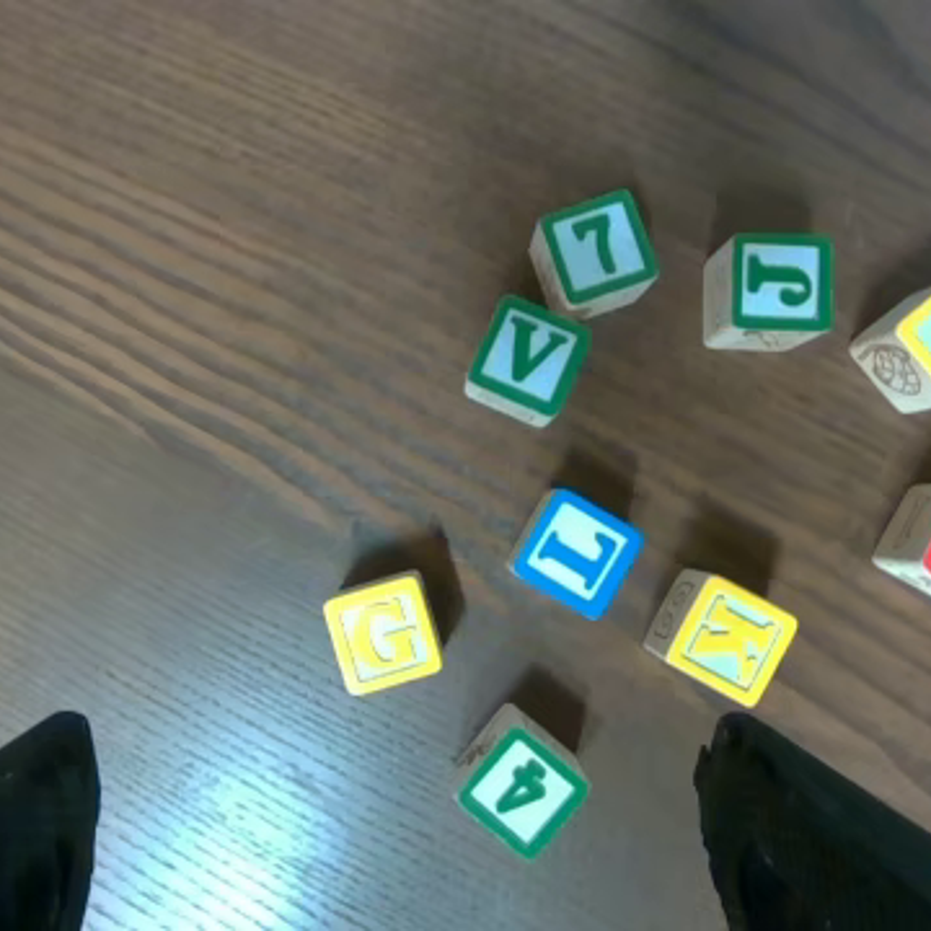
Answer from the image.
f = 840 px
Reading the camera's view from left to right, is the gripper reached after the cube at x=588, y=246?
no

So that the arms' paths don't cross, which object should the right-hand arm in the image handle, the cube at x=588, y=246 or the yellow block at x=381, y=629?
the cube

